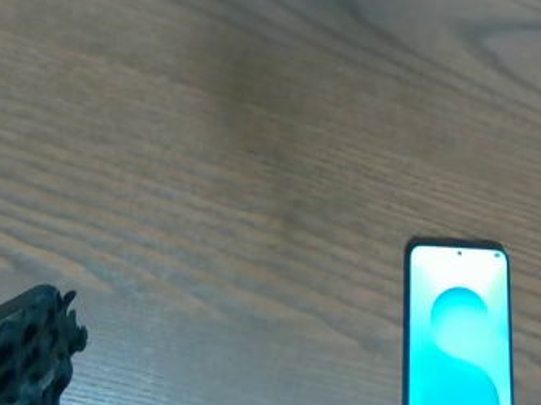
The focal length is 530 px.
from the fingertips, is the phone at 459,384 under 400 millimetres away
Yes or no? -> yes
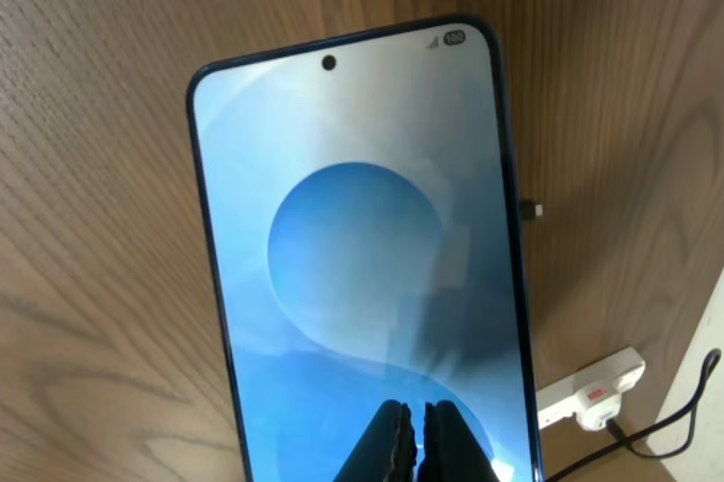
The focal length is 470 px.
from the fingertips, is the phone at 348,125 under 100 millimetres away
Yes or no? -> yes
